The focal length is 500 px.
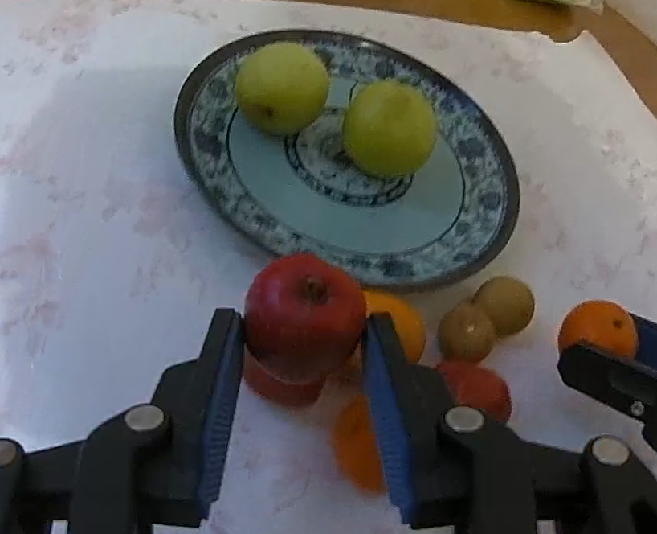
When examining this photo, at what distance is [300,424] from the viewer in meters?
0.171

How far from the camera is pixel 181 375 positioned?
0.309ft

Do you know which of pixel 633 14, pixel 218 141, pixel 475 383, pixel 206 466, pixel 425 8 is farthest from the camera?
pixel 633 14

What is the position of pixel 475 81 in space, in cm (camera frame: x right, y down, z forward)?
(10.6, -12.9, 32.5)

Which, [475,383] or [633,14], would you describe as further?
[633,14]

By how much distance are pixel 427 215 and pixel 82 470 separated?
0.197m

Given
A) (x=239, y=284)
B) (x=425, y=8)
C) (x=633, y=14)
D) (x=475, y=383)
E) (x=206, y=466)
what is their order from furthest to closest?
(x=633, y=14) > (x=425, y=8) > (x=239, y=284) > (x=475, y=383) > (x=206, y=466)

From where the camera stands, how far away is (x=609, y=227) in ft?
0.913

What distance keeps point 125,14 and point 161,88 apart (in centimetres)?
8.9

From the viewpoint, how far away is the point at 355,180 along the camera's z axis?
0.235 meters

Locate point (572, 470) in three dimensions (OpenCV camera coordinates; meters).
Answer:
(0.043, 0.037, 0.075)

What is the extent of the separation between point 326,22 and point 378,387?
0.987 ft

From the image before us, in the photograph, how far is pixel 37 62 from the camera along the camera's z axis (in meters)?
0.230

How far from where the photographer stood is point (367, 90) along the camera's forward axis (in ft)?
0.705

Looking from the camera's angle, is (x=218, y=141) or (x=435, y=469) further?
(x=218, y=141)

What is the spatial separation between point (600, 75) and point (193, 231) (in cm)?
40.3

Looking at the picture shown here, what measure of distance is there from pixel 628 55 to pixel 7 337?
657mm

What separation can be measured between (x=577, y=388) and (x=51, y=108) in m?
0.271

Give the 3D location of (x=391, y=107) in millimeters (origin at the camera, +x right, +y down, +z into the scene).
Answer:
(29, -71, 213)

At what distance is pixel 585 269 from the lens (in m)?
0.253

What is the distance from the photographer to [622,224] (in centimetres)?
28.3

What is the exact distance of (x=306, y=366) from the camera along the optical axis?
11.8 cm

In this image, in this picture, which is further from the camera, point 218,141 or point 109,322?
point 218,141
